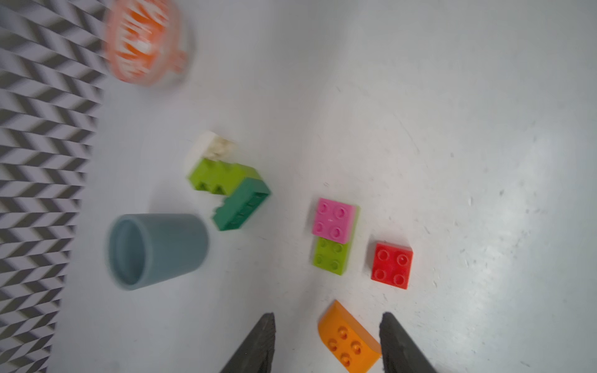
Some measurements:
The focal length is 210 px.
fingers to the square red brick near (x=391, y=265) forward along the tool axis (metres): 0.070
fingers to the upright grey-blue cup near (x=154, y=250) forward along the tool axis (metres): 0.109
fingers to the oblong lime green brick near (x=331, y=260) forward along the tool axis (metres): 0.088
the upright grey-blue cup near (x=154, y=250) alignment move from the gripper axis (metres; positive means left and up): 0.170, -0.053
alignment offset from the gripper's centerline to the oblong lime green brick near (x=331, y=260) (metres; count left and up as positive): -0.014, -0.046
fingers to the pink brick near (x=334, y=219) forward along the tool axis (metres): 0.096
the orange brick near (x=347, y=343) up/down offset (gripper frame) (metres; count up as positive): -0.098
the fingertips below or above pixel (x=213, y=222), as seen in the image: below
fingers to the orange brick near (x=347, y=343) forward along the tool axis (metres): 0.048
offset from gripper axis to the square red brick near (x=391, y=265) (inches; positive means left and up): -2.4, -1.4
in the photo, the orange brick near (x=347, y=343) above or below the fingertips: below
